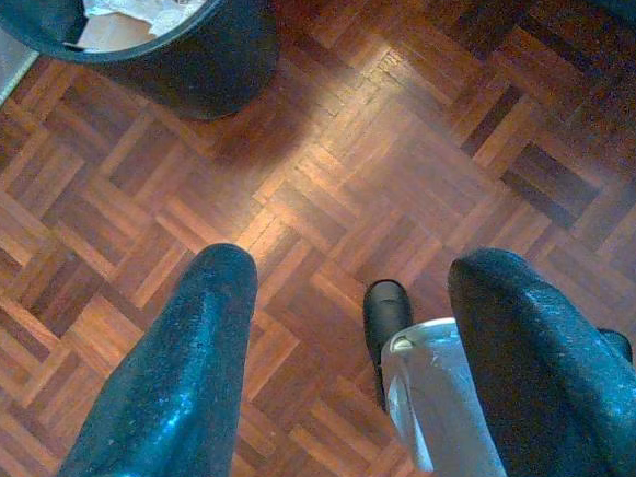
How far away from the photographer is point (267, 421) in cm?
65.0

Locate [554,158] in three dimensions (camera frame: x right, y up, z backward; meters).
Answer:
(0.347, 0.118, -0.643)

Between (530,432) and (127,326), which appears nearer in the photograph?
(530,432)

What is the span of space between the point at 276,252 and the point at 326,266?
0.079 m

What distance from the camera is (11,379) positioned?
68.3 cm

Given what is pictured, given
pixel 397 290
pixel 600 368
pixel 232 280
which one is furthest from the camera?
pixel 397 290

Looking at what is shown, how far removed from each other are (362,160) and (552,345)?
0.612 metres

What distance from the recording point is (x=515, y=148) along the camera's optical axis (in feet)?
2.126

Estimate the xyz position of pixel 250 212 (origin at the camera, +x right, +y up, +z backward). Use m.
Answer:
(-0.104, 0.039, -0.670)

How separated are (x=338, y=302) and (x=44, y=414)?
0.488 metres

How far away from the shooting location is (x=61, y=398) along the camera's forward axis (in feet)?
2.216

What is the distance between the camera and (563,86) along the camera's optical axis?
64.7 centimetres

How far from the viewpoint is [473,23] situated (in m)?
0.659

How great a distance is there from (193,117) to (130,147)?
0.117m

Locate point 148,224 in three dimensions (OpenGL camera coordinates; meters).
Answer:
(-0.263, 0.021, -0.681)

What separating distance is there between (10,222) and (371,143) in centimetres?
58.1

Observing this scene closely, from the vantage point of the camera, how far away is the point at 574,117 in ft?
2.114

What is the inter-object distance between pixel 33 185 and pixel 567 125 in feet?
2.709

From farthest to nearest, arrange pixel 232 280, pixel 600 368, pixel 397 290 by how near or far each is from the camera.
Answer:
pixel 397 290 → pixel 232 280 → pixel 600 368

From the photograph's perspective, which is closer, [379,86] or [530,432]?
[530,432]

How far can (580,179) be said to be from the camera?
63.9 cm

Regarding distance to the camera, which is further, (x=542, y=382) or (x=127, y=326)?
(x=127, y=326)

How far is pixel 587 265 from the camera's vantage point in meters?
0.633
